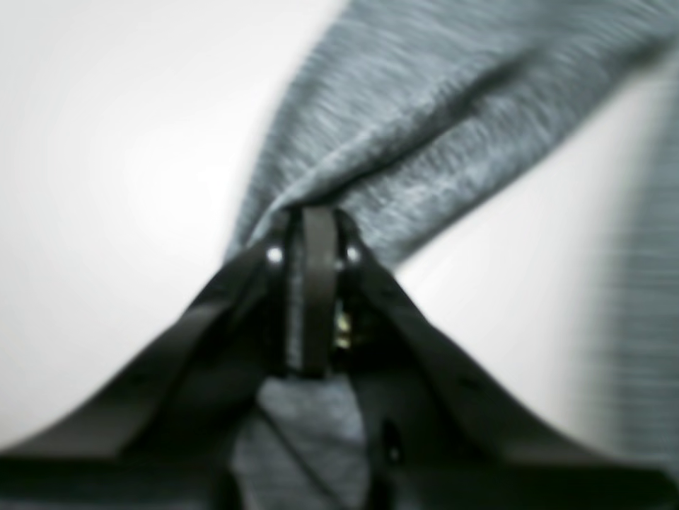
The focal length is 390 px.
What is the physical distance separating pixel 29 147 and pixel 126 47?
4.8 cm

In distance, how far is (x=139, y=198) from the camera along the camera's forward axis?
112 mm

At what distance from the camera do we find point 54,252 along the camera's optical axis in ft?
0.358

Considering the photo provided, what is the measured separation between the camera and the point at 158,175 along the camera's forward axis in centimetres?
11.4

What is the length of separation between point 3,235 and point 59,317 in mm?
36

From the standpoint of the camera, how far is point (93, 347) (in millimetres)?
100

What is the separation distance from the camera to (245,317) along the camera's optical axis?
82mm

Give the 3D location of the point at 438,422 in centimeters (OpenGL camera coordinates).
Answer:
(1.5, -2.6, -6.0)

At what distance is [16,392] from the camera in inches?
3.86

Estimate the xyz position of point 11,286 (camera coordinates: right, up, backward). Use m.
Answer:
(-0.099, -0.010, -0.107)

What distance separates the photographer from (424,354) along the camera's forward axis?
68 millimetres

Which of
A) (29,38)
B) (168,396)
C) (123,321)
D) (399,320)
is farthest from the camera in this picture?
(29,38)

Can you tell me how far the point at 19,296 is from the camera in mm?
106

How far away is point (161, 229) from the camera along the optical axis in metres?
0.110

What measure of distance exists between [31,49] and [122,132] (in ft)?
0.187

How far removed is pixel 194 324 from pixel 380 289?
0.132 ft

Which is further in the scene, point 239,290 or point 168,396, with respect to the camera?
point 239,290

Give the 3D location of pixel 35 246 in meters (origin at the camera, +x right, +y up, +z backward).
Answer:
(-0.094, 0.003, -0.110)

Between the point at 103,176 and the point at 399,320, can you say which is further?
the point at 103,176

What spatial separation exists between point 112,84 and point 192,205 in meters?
0.056

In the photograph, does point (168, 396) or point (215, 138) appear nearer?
point (168, 396)

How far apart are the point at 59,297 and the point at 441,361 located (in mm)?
107

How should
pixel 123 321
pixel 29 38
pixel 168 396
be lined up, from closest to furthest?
1. pixel 168 396
2. pixel 123 321
3. pixel 29 38
